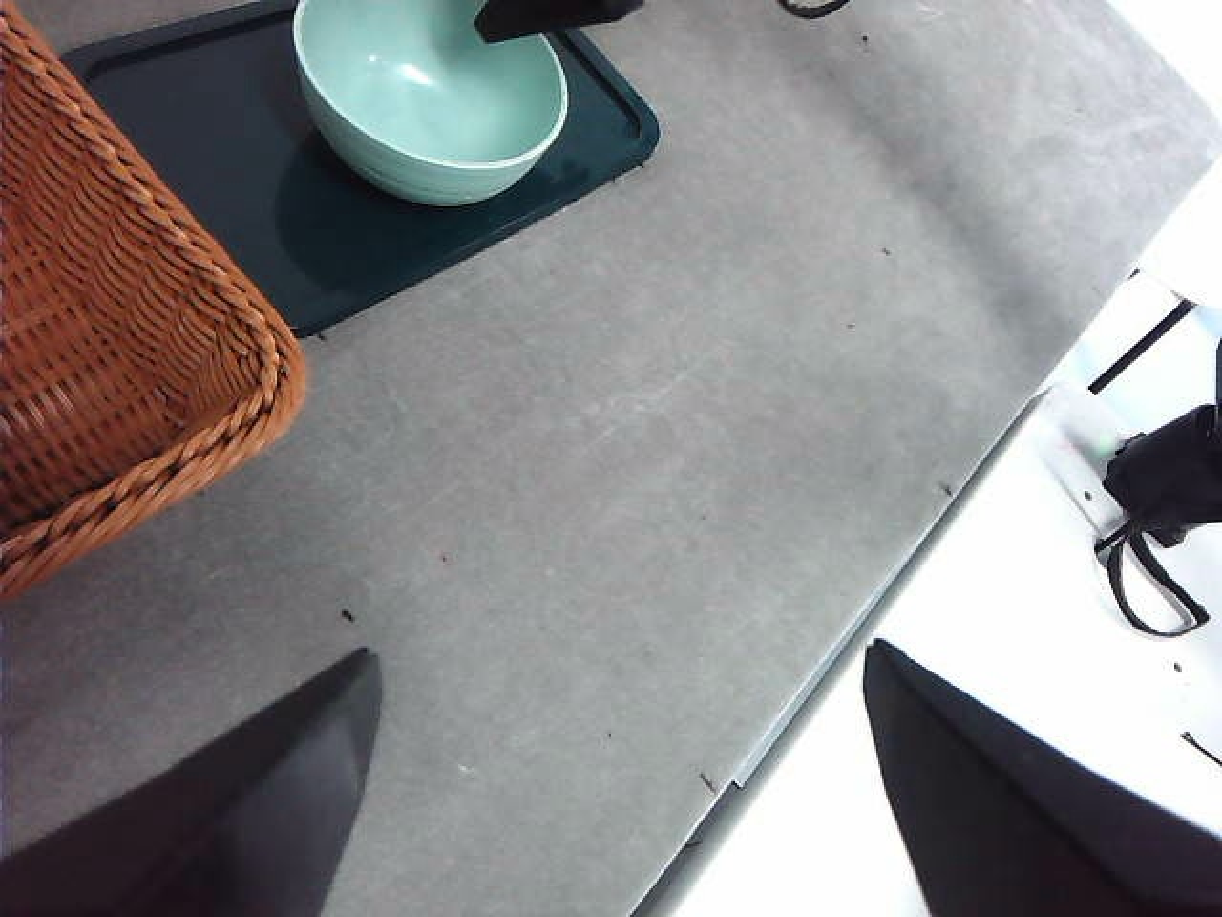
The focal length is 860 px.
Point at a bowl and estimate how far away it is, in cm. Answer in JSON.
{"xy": [430, 94], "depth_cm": 44.6}
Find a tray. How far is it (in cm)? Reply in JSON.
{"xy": [308, 211], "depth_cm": 39.6}
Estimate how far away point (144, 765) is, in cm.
28.7
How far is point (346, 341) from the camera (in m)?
0.379
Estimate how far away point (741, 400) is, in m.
0.449
